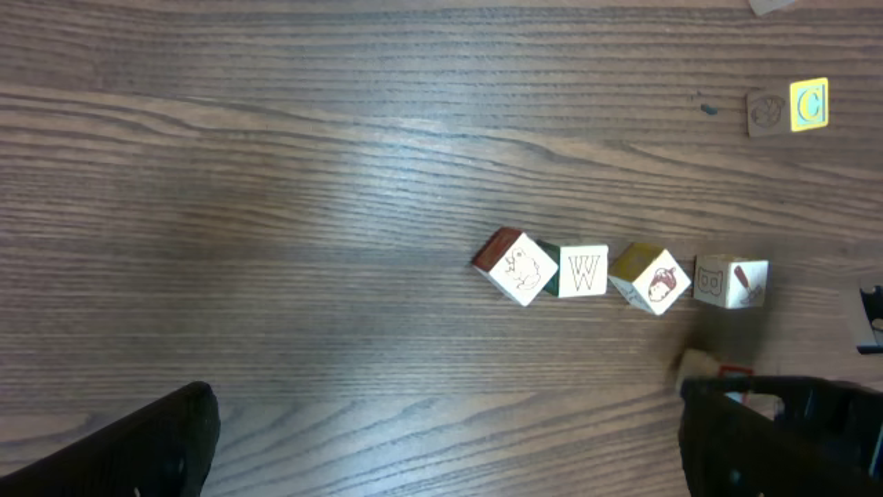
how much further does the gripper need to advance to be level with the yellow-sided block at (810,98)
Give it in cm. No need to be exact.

22 cm

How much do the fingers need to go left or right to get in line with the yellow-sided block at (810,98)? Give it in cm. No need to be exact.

right: 23 cm

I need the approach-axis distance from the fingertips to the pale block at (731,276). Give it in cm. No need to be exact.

17 cm

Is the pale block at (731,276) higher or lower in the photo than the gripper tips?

higher

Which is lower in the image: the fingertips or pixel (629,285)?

the fingertips

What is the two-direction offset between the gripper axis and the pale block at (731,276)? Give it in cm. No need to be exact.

right: 18 cm; down: 7 cm

